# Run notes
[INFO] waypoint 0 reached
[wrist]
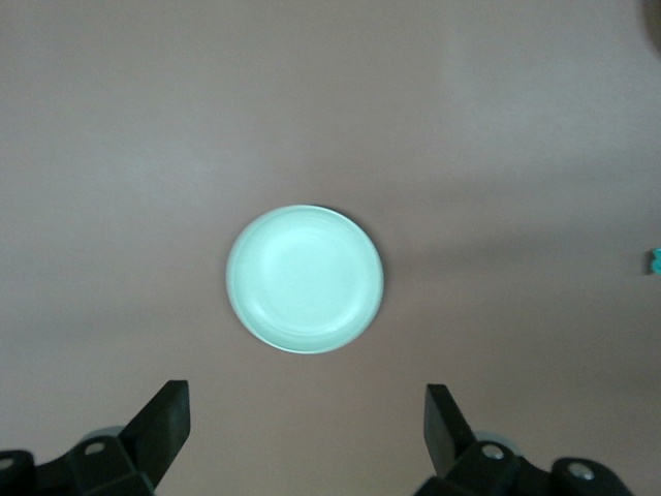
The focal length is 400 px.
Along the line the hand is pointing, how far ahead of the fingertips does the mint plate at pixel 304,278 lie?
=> 15.2 inches
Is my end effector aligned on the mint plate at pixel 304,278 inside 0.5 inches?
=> no
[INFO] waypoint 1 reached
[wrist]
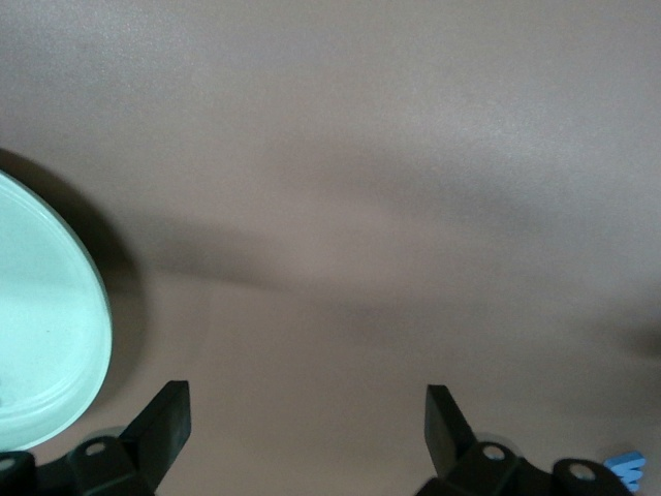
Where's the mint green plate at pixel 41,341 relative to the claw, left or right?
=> left
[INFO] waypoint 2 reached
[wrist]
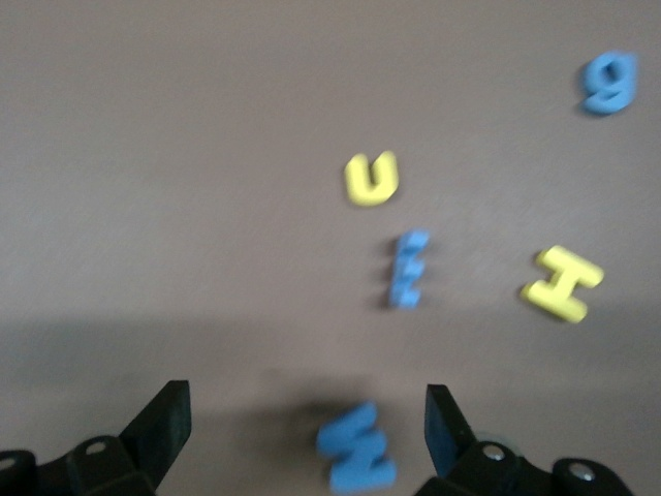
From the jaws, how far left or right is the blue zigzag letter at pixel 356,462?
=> 0.8 inches to the right
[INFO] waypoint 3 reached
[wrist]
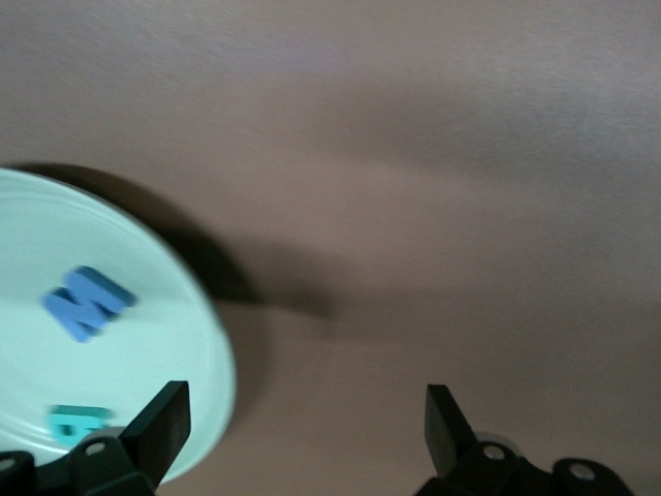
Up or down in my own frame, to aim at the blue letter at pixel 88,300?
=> up
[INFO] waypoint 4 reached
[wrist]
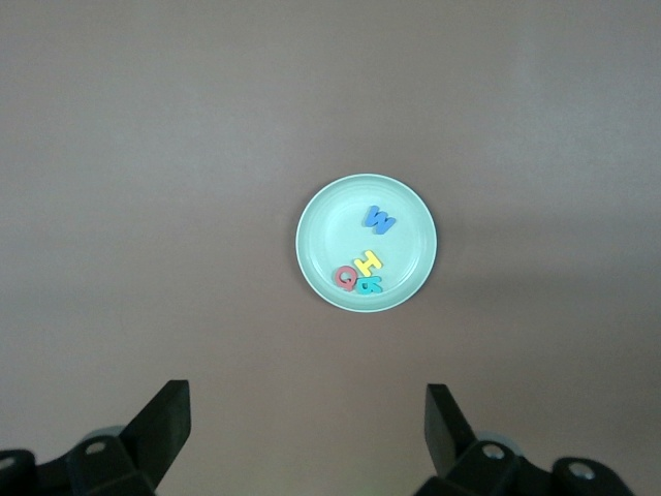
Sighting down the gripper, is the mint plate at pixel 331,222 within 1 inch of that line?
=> no
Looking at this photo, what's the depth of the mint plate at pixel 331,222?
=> 23.3 inches
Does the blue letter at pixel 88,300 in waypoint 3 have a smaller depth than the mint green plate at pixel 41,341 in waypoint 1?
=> yes
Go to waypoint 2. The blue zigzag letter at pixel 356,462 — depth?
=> 7.6 inches
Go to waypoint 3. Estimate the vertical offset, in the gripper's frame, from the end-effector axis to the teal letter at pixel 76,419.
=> 1.8 inches down
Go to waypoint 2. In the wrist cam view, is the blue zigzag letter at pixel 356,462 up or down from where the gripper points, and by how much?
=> 1.7 inches down
